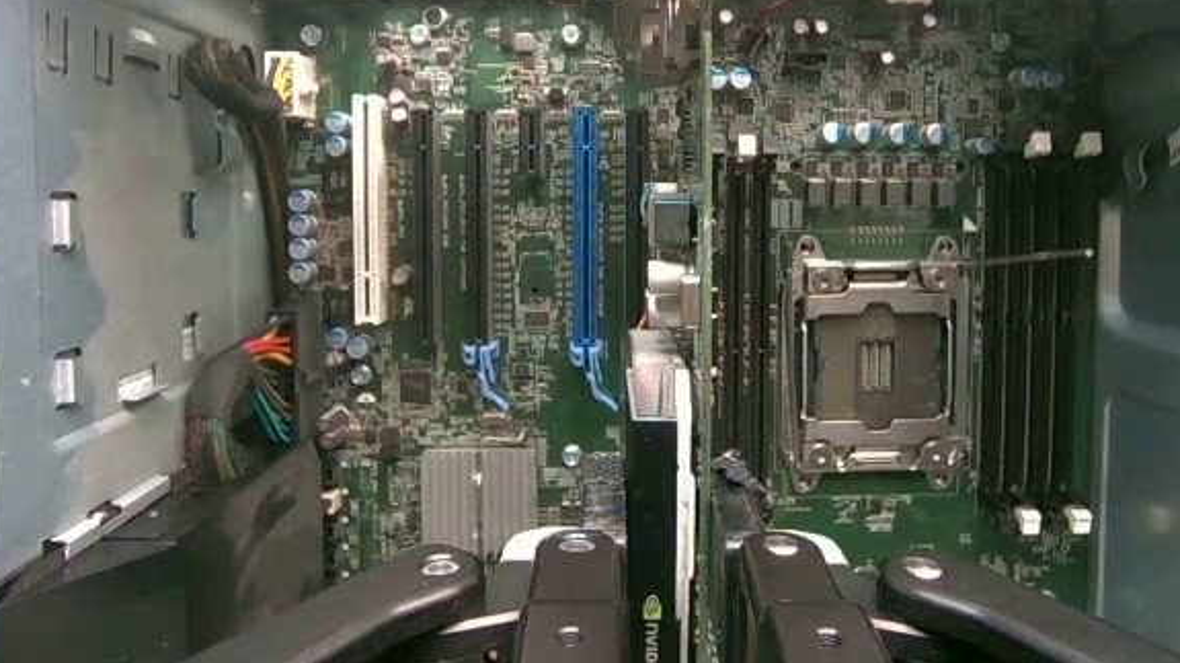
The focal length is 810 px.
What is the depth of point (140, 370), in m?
0.226
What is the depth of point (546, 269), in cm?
31.8
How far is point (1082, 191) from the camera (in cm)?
32.2
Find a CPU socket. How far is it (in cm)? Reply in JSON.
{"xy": [877, 333], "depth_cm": 32.1}
